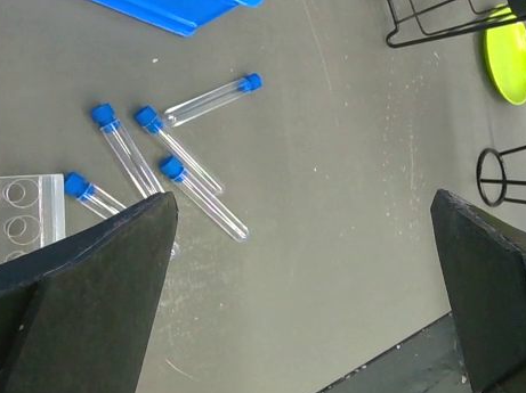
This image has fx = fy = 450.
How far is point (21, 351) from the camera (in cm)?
7.0
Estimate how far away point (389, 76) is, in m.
0.49
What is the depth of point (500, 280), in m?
0.10
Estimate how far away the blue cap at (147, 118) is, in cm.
30.5
